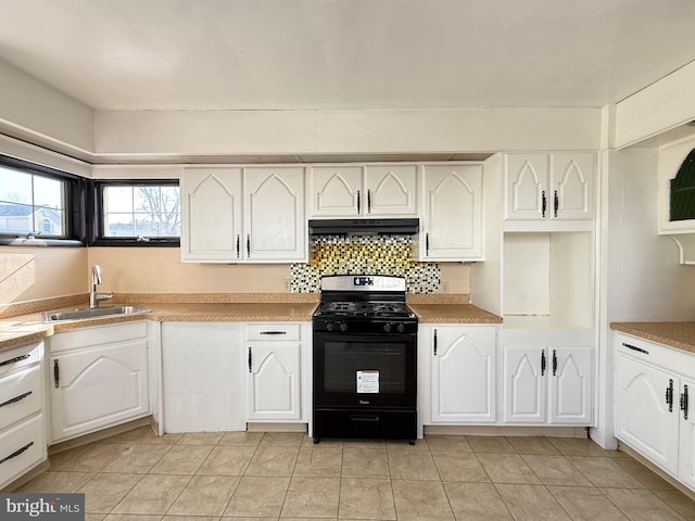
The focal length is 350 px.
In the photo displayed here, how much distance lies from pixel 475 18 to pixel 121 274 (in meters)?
3.21

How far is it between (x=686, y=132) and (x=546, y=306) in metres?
1.47

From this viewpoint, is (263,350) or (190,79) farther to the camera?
(263,350)

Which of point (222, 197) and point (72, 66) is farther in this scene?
point (222, 197)

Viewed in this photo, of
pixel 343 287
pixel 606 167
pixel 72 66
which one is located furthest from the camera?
pixel 343 287

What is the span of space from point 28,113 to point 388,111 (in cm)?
220

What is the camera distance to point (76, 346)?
228 centimetres

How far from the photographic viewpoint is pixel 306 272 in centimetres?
310

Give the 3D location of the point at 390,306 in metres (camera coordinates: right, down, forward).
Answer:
(0.34, 0.36, 2.78)

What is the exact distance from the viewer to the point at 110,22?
1.58 meters

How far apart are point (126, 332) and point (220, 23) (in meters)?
2.05

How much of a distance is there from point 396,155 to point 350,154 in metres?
0.35

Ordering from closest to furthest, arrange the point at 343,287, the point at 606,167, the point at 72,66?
the point at 72,66 → the point at 606,167 → the point at 343,287

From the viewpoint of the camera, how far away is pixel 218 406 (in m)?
2.56

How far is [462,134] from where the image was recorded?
248cm

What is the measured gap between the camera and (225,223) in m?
2.80

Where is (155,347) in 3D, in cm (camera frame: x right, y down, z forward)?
(-138, 63, 255)

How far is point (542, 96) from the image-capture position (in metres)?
2.30

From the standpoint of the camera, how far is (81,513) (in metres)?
1.79

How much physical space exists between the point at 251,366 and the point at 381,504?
3.96 ft

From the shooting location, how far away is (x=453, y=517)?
1.76 meters

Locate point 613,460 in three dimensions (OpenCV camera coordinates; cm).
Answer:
(169, 127, 225)
